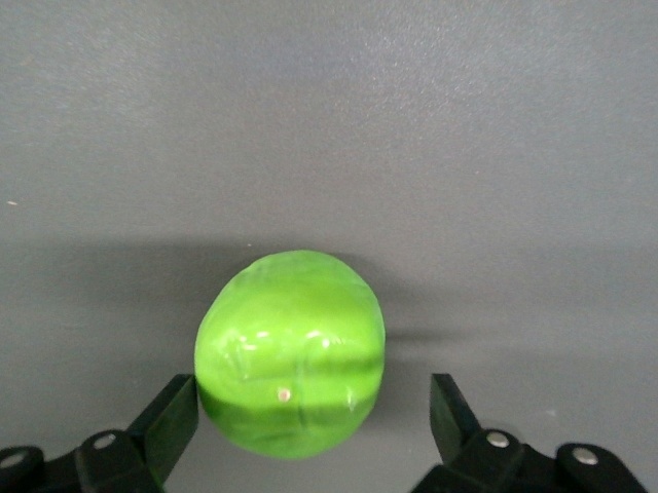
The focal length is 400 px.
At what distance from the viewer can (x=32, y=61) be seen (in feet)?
0.572

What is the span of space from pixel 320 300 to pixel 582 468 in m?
0.084

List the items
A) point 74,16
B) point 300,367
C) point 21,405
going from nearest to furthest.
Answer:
1. point 300,367
2. point 74,16
3. point 21,405

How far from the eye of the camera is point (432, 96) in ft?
0.587

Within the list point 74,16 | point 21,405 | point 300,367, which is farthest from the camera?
point 21,405

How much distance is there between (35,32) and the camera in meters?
0.172

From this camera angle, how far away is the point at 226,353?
0.434ft

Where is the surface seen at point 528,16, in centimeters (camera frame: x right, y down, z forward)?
(8.7, -10.2, 17.3)

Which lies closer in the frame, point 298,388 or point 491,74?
point 298,388

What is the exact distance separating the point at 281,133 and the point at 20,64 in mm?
119

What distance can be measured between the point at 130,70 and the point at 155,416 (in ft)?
0.480

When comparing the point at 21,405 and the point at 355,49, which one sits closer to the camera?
the point at 355,49

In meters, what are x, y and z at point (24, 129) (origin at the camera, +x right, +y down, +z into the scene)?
(-0.141, -0.054, 0.180)

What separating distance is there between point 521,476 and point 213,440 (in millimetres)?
167

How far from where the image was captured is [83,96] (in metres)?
0.177

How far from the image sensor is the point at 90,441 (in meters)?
0.105

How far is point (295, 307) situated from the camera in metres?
0.135

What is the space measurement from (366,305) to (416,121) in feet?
0.293

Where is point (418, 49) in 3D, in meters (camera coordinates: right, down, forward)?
(0.039, -0.088, 0.175)

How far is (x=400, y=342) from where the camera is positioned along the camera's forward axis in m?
0.203

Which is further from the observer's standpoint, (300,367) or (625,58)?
(625,58)

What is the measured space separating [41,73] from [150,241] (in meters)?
0.087

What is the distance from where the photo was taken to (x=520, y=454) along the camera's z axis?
0.322 ft
